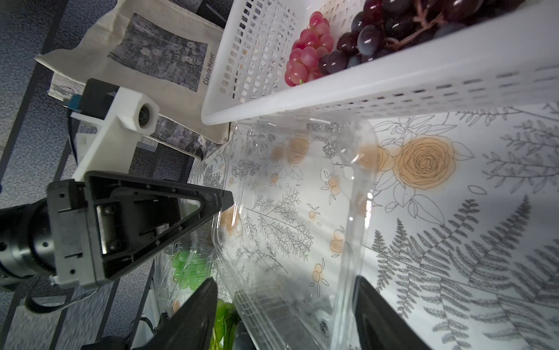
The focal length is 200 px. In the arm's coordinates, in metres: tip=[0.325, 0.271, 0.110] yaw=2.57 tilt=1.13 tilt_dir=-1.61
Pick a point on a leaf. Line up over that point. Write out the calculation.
Leaf: at (429, 213)
Going straight down, the gripper lands at: (374, 283)
Error right in the image: about 0.049 m
Error up in the image: about 0.044 m
Image right, in the arm's axes = (cos(yaw), sin(yaw)) = (cos(2.57), sin(2.57)) = (-0.841, 0.541)
Image up, in the arm's axes = (-sin(yaw), cos(yaw)) = (-0.541, -0.841)
Move = error right * image right + error up * image up = 0.049 * (-0.841, 0.541) + 0.044 * (-0.541, -0.841) = (-0.065, -0.010) m
Goal = tip + move = (0.325, 0.271) + (-0.065, -0.010) = (0.260, 0.261) m
Length of the move = sqrt((-0.065)^2 + (-0.010)^2) = 0.066 m
Lined up before moving (within 0.02 m)? 0.066 >= 0.02, so no
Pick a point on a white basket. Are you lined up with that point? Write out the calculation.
White basket: at (493, 64)
Going straight down, the gripper lands at: (374, 283)
Error right in the image: about 0.092 m
Error up in the image: about 0.057 m
Image right, in the arm's axes = (cos(yaw), sin(yaw)) = (cos(2.57), sin(2.57)) = (-0.841, 0.541)
Image up, in the arm's axes = (-sin(yaw), cos(yaw)) = (-0.541, -0.841)
Move = error right * image right + error up * image up = 0.092 * (-0.841, 0.541) + 0.057 * (-0.541, -0.841) = (-0.108, 0.002) m
Goal = tip + move = (0.325, 0.271) + (-0.108, 0.002) = (0.217, 0.273) m
Length of the move = sqrt((-0.108)^2 + 0.002^2) = 0.108 m
Lined up (within 0.02 m)? 0.108 >= 0.02, so no
